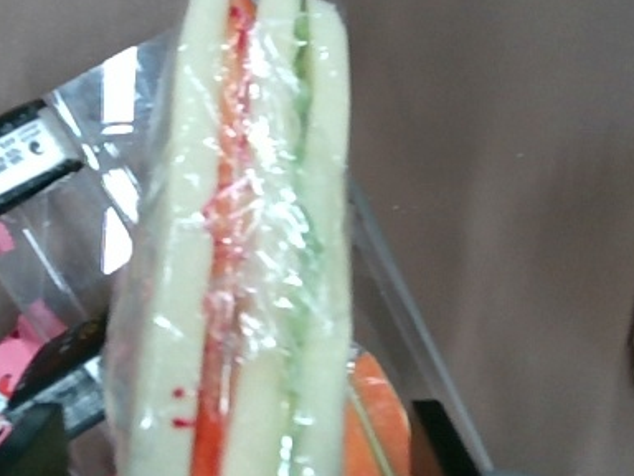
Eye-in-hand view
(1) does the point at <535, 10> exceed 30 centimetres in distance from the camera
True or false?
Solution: true
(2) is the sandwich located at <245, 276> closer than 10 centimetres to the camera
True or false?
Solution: false
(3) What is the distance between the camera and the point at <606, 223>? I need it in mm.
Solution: 403 millimetres from the camera.
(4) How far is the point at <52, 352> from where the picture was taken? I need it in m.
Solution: Approximately 0.265 metres.
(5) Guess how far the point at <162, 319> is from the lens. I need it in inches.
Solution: Looks like 5.4 inches.
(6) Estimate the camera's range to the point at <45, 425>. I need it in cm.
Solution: It's 13.0 centimetres away.
